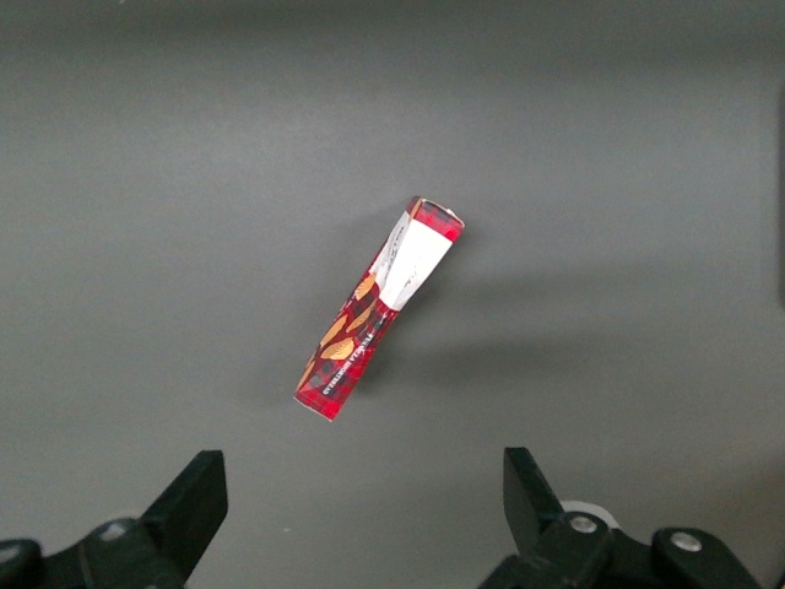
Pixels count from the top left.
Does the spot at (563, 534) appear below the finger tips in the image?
yes
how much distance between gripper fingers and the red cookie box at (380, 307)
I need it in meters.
0.242
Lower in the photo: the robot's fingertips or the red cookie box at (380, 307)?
the robot's fingertips
